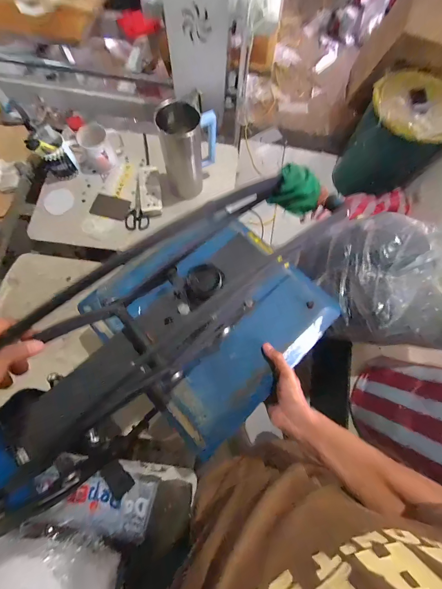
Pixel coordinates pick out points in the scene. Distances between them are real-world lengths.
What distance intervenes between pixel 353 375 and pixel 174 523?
2.546ft

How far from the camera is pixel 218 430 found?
427 millimetres

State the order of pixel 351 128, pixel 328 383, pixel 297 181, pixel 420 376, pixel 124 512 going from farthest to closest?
1. pixel 351 128
2. pixel 328 383
3. pixel 420 376
4. pixel 124 512
5. pixel 297 181

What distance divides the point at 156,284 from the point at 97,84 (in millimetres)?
1333

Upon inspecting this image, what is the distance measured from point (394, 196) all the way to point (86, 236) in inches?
65.34

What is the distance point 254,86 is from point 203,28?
1.509 meters

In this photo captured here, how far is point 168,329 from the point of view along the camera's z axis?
432mm

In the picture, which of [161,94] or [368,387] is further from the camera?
[161,94]

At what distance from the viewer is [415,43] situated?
3.759 ft

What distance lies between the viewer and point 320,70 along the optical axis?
2.064 metres

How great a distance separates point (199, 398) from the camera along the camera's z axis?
0.437 metres

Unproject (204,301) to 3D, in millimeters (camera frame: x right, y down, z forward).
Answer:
(-29, 13, 464)

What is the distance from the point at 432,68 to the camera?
117.2 centimetres

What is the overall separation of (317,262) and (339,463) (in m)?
0.662

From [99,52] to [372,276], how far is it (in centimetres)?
160.1

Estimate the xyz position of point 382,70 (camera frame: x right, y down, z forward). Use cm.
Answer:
(82.3, -114.1, 130.2)

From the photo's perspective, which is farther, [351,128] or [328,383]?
[351,128]

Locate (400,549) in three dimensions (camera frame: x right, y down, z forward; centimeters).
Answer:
(14.6, 20.7, 20.8)

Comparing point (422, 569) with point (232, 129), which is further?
point (232, 129)

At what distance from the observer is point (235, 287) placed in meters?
0.480

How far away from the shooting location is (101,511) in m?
0.541

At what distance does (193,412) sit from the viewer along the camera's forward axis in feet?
1.404

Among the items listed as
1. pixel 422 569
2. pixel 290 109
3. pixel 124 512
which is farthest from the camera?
pixel 290 109
